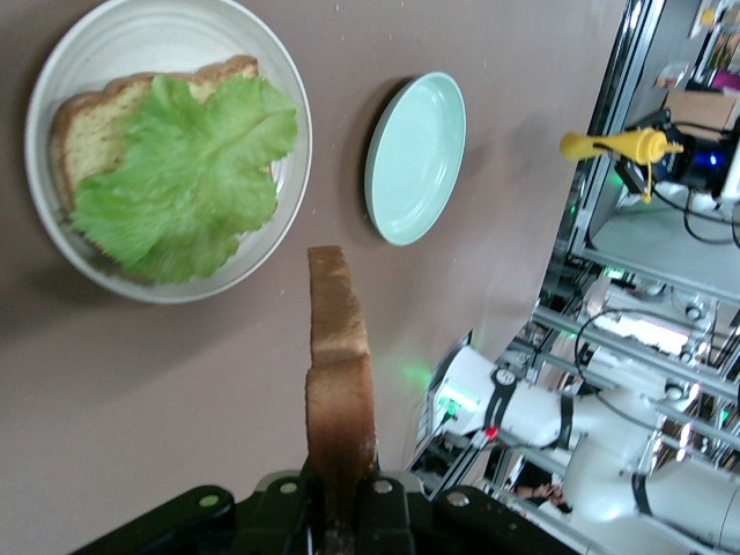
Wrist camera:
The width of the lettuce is 4.6 inches.
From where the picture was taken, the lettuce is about 11.5 inches away.
